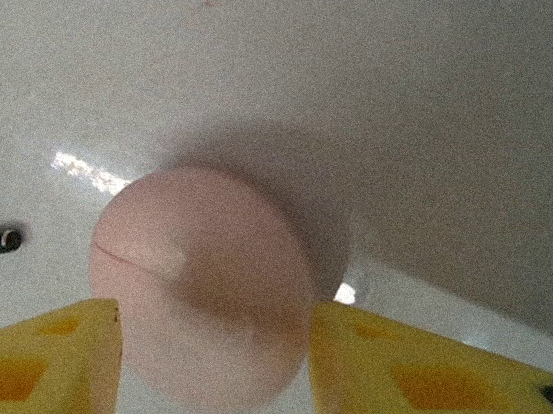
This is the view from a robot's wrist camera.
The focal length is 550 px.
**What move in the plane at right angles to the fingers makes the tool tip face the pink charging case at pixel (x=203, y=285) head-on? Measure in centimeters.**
left 0.2 centimeters, then up 0.3 centimeters

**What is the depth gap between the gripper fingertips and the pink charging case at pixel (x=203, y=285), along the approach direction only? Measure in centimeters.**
0.6 centimeters

